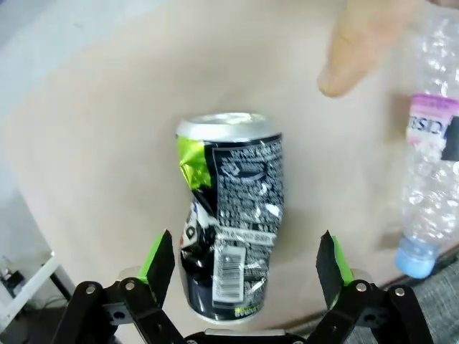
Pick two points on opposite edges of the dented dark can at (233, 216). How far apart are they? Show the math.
Physical size ≈ 4.9 cm
Edges: (187, 218), (283, 215)
Apparent size = √((283 − 187)² + (218 − 215)²) = 96 px
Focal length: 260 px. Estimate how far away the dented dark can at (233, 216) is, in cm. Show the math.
Distance from the camera = focal length × physical size / apparent size = 260 × 4.9 / 96 = 13.3 cm
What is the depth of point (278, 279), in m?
0.18
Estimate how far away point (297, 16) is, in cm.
13.1
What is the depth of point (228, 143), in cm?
11.0
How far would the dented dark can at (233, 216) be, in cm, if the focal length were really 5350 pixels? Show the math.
Distance from the camera = focal length × physical size / apparent size = 5350 × 4.9 / 96 = 273.1 cm
